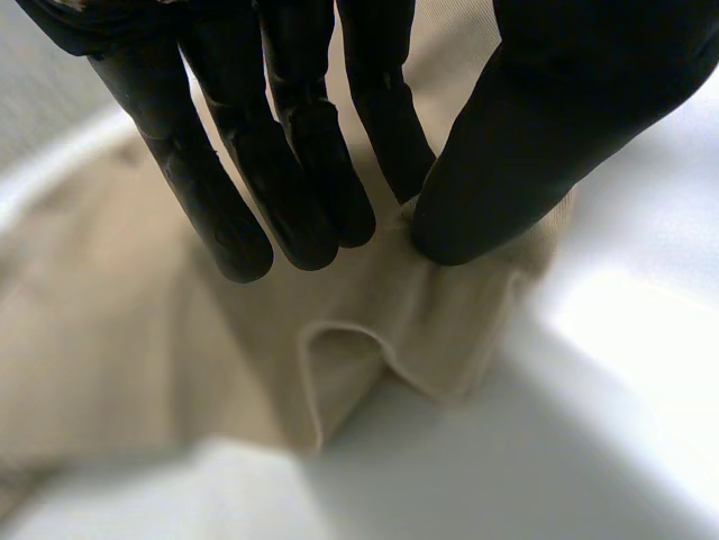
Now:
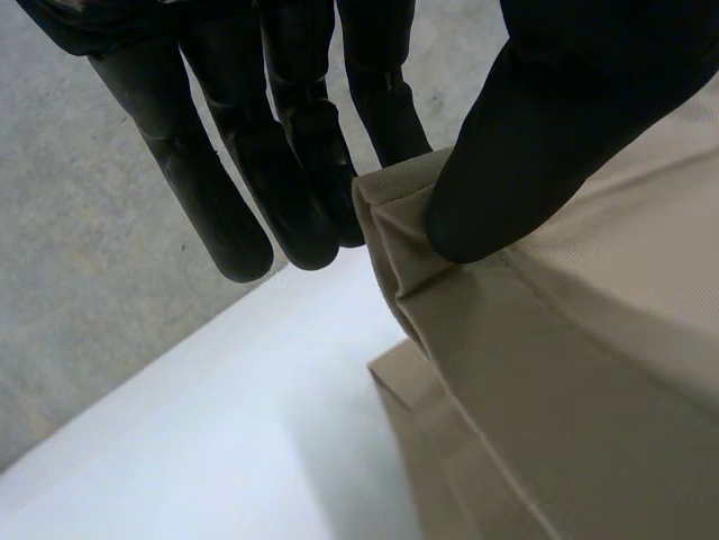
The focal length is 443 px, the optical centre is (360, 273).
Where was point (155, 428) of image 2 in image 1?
[14, 191]
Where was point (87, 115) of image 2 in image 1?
out of view
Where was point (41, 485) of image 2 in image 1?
out of view
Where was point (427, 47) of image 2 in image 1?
out of view
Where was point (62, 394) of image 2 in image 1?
out of view
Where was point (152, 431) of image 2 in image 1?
[11, 193]
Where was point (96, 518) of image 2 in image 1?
out of view
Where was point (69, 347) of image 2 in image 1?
out of view
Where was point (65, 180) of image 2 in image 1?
out of view
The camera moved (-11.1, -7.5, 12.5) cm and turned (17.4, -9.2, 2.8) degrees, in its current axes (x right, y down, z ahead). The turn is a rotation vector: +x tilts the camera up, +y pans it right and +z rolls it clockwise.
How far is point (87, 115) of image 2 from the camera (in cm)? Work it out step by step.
Match in image 1: out of view, so can't triangulate
Depth by eye ≈ 54.8 cm
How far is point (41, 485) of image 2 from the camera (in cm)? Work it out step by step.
Match in image 1: out of view, so can't triangulate
Depth by eye ≈ 50.3 cm
